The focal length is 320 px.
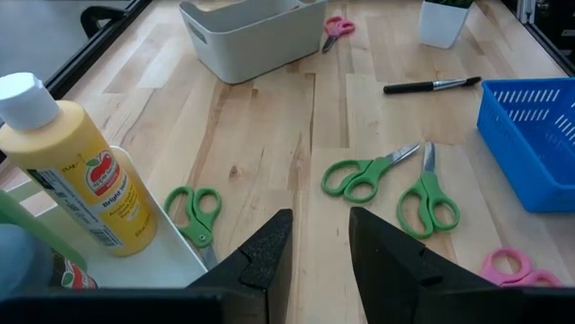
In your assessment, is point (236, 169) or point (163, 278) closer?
point (163, 278)

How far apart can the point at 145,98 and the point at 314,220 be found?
0.304 meters

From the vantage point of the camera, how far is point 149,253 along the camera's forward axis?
281 mm

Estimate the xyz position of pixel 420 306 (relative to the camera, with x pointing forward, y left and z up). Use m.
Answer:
(0.057, -0.025, -0.027)

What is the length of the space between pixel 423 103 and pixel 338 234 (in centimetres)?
23.0

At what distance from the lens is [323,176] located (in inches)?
12.99

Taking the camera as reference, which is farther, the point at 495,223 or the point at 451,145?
the point at 451,145

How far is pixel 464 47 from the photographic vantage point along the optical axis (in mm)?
504

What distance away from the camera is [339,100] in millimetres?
422

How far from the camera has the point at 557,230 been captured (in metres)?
0.282

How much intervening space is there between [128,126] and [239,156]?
0.158m

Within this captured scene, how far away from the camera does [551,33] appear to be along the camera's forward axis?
2.116 ft

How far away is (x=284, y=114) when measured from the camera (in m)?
0.407

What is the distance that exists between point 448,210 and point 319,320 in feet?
0.533

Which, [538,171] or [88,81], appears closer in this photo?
[538,171]

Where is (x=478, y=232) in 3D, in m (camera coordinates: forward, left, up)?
(0.284, -0.176, -0.065)

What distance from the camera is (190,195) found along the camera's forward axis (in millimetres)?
320

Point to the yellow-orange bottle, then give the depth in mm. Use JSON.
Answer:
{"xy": [77, 173], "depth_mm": 199}
